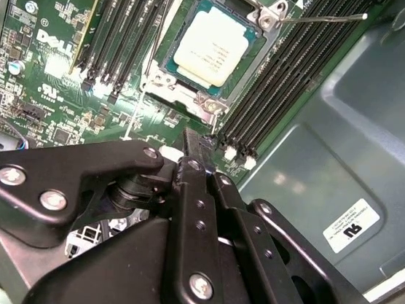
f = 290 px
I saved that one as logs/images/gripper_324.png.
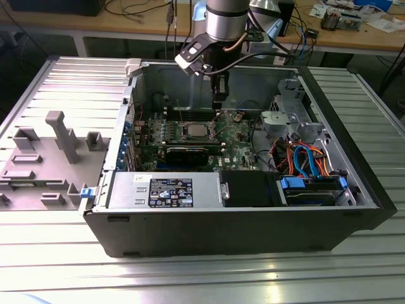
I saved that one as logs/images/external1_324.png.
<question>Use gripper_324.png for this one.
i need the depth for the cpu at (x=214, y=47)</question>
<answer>202 millimeters</answer>
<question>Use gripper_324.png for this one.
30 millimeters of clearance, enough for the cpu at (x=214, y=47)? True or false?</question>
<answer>False</answer>
